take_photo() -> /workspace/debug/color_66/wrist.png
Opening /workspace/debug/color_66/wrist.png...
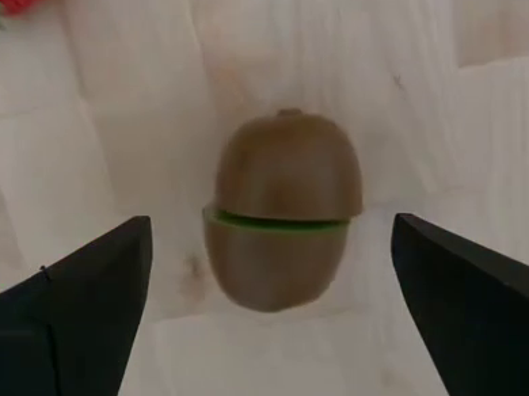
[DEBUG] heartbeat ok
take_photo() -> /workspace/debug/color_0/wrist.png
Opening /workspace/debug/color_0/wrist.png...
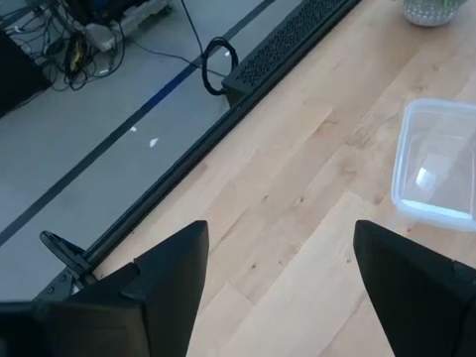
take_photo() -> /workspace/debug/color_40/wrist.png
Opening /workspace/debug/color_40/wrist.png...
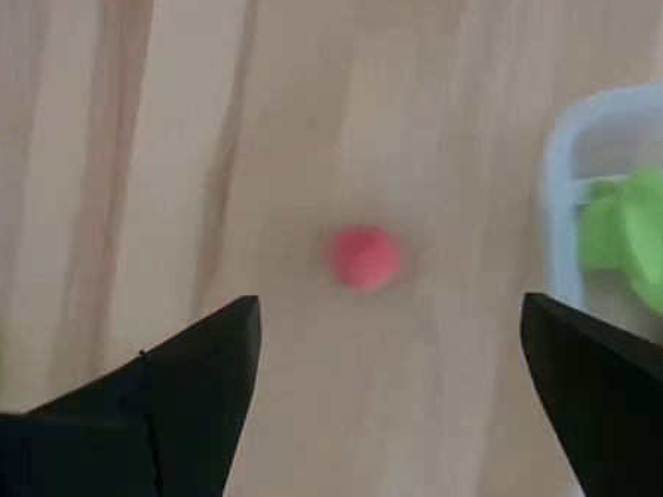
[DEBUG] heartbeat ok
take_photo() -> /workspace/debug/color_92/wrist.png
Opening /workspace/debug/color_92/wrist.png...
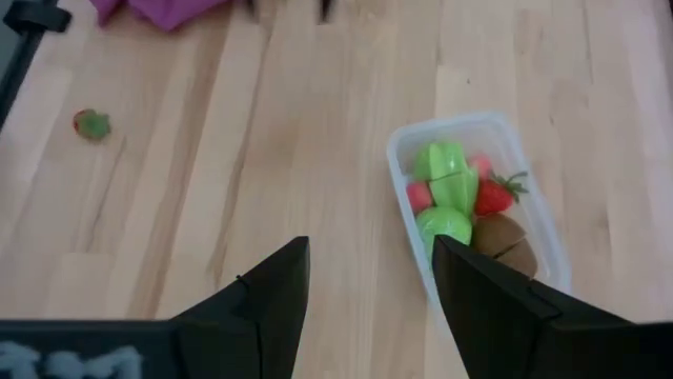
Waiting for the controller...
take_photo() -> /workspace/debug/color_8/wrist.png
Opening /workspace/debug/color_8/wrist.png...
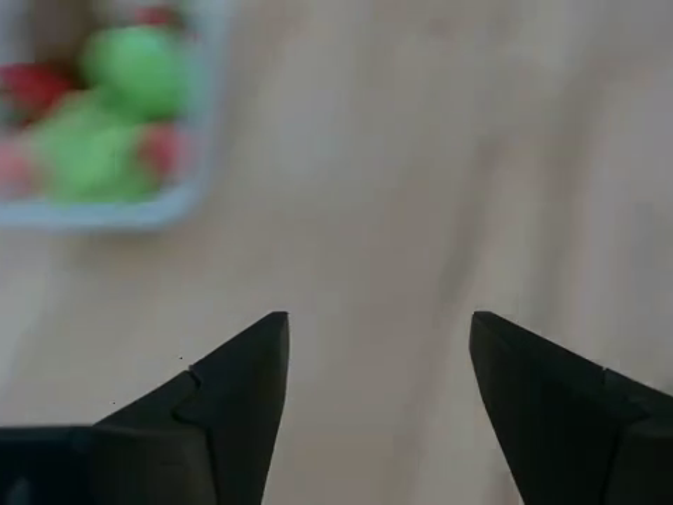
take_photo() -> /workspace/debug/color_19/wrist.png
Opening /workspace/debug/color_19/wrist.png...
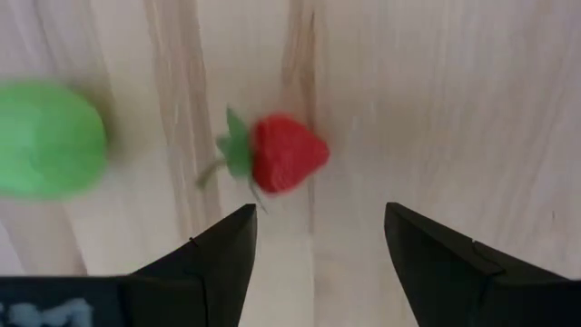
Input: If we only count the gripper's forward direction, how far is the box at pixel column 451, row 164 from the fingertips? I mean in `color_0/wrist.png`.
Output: ~12.4 inches
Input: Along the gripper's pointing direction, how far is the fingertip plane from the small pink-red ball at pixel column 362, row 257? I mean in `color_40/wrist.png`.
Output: ~3.7 inches
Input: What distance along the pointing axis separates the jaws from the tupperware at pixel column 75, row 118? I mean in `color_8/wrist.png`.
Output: ~5.1 inches
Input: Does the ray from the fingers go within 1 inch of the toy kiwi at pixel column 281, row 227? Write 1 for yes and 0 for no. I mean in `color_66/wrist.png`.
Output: 1
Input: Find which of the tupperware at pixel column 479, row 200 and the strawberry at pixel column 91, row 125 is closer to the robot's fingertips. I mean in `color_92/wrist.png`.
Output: The tupperware
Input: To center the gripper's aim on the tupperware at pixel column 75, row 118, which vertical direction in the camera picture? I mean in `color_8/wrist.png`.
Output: Up
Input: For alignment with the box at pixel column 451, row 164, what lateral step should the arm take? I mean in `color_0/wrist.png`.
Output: Right 10.0 inches
